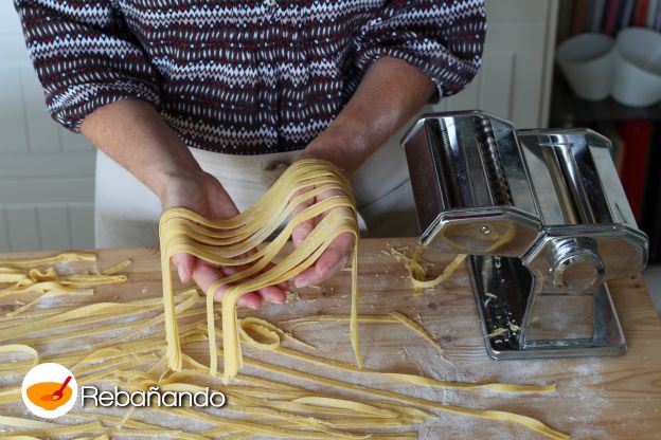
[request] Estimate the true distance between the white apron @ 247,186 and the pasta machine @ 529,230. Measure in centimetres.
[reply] 41.3
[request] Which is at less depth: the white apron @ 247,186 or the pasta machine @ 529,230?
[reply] pasta machine
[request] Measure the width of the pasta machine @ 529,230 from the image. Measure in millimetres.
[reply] 166
